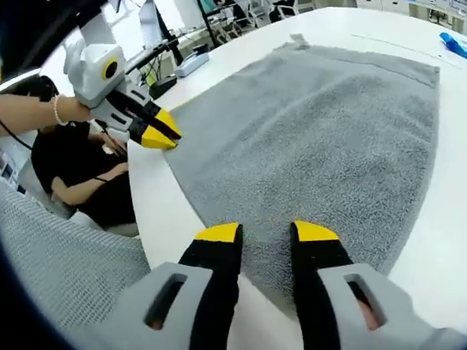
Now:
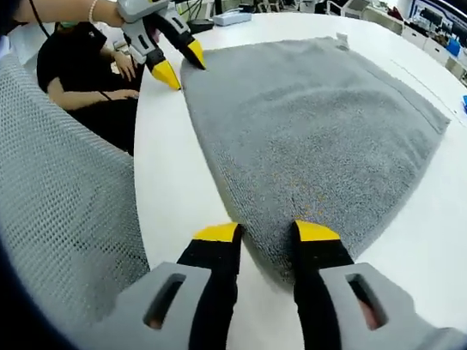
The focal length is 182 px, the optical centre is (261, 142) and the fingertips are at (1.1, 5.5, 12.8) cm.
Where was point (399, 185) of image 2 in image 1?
[414, 172]
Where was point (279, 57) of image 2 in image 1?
[242, 87]
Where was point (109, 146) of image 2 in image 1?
[116, 237]
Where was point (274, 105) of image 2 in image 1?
[251, 144]
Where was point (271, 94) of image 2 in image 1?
[245, 132]
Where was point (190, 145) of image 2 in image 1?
[183, 212]
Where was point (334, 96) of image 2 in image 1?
[308, 105]
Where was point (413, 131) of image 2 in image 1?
[406, 100]
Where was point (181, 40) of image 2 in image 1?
[147, 113]
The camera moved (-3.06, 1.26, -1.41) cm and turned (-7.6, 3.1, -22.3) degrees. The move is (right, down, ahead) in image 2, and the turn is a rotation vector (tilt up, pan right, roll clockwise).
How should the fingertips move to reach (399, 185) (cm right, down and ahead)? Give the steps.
In image 1: (414, 172)
Lens distortion: too large to triangulate
Depth ≈ 13.9 cm
Right of the camera ≈ 13.8 cm
Down from the camera ≈ 4.3 cm
Offset = (right, down, depth) − fingertips = (13.8, 4.3, 13.9) − (1.1, 5.5, 12.8) = (12.7, -1.2, 1.1) cm
Would closing now pinch that exact spot? no
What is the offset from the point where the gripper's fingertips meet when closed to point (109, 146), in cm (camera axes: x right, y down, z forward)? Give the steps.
In image 1: (116, 237)
Lens distortion: too large to triangulate
Depth ≈ 14.3 cm
Right of the camera ≈ -16.2 cm
Down from the camera ≈ 0.4 cm
Offset = (right, down, depth) − fingertips = (-16.2, 0.4, 14.3) − (1.1, 5.5, 12.8) = (-17.3, -5.1, 1.5) cm
Would closing now pinch that exact spot? no
